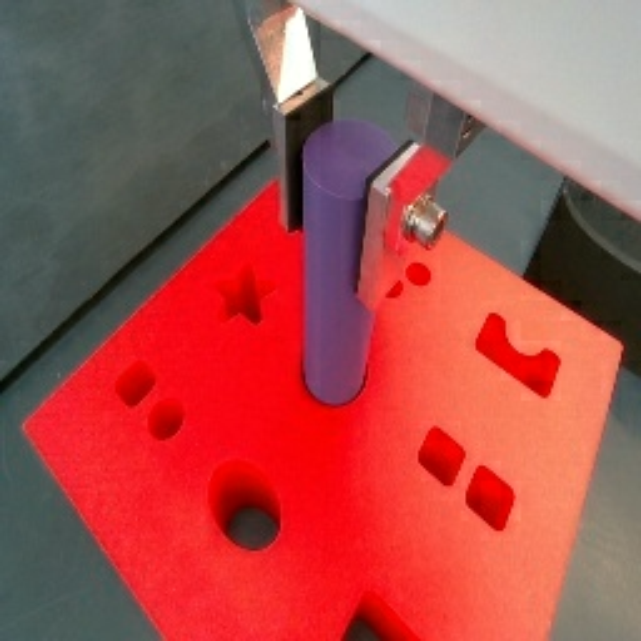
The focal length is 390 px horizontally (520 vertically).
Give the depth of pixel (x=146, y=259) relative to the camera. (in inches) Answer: ~13.6in
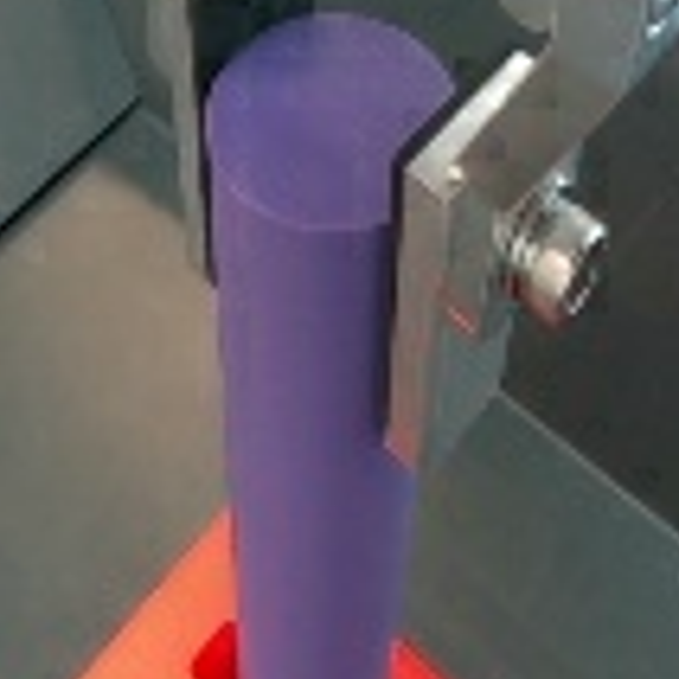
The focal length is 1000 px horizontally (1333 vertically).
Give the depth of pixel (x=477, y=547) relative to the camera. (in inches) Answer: ~17.6in
